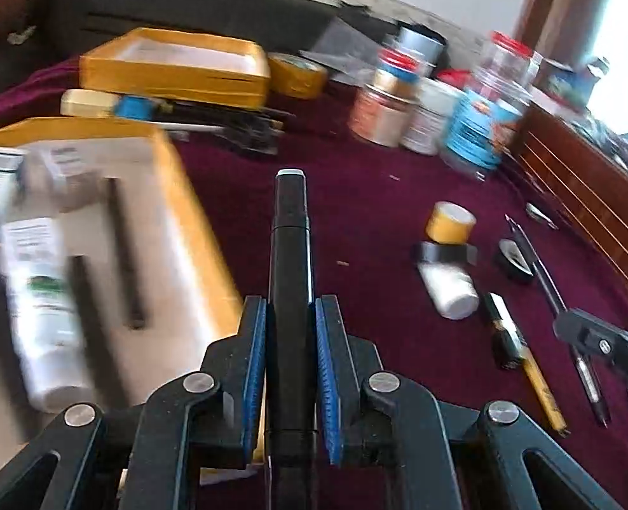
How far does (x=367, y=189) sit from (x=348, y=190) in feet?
0.088

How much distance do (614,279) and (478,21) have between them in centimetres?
171.5

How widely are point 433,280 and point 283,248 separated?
21.9cm

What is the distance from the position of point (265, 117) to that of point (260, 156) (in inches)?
3.44

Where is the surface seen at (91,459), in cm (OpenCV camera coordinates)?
(-4.1, 4.1, 5.9)

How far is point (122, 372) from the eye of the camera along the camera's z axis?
0.184 m

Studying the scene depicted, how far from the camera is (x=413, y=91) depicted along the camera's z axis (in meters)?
0.512

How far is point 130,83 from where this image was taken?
397mm

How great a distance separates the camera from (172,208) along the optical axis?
27.6cm

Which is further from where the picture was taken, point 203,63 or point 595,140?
point 595,140

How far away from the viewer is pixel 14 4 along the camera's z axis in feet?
3.198

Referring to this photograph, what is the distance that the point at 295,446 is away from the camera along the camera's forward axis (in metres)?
0.095

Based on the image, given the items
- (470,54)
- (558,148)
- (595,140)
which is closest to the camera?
(595,140)

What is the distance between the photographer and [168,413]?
2.83 inches

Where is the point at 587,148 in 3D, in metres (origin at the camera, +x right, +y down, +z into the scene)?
(0.932, -0.320, 1.053)

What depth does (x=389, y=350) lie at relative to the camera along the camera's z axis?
0.269 metres

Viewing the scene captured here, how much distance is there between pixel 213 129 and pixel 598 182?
1184mm

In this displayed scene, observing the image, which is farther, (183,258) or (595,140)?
(595,140)

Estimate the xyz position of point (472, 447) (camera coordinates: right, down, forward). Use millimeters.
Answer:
(34, 41, 71)

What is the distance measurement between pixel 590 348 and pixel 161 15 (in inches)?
64.50

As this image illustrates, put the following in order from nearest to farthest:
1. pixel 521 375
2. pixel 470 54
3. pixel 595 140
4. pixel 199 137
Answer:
pixel 521 375 < pixel 199 137 < pixel 595 140 < pixel 470 54

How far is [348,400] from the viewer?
3.15 inches

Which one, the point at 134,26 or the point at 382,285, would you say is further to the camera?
the point at 134,26
